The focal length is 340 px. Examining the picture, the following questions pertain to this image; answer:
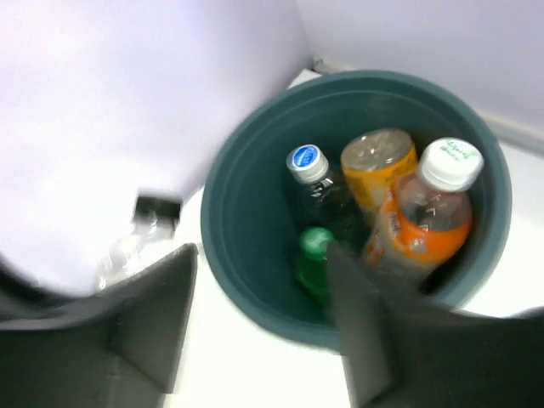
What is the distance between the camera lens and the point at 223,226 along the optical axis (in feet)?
0.94

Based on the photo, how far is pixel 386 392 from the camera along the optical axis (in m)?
0.07

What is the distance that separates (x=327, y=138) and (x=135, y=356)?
299 millimetres

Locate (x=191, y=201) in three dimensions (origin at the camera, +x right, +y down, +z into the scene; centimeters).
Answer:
(-15.2, -0.8, 62.5)

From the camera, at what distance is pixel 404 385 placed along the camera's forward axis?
0.212 feet

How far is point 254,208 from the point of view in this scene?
1.124 feet

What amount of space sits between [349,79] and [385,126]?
5.5 centimetres

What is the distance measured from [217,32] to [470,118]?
16.65 inches

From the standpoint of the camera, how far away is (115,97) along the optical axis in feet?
1.52

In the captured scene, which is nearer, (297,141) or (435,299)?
(435,299)

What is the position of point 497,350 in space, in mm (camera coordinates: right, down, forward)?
(28, 18, 42)

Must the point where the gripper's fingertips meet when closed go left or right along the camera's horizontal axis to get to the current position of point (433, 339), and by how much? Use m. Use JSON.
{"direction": "right", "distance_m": 0.030}

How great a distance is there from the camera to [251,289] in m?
0.26

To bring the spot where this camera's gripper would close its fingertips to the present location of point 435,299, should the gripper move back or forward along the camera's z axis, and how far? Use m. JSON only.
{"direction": "forward", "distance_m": 0.050}

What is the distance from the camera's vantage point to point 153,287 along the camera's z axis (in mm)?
96

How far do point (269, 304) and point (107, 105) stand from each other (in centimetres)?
37.5

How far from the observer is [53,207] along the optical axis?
1.575 ft

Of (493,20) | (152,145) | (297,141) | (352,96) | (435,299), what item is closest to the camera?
(435,299)

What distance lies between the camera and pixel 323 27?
0.58m

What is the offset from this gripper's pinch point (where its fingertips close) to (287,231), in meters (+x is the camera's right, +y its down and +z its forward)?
(0.021, 0.010, 0.241)

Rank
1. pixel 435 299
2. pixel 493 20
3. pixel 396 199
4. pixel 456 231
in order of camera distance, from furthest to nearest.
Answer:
pixel 493 20, pixel 396 199, pixel 456 231, pixel 435 299

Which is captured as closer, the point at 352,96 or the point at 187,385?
the point at 352,96

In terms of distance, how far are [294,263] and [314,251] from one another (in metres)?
0.05

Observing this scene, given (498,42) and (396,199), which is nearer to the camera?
(396,199)

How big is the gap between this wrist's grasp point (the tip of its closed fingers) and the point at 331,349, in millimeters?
104

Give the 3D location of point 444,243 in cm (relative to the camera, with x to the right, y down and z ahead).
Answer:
(11.5, 2.5, 22.5)

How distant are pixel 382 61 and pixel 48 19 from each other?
0.47 metres
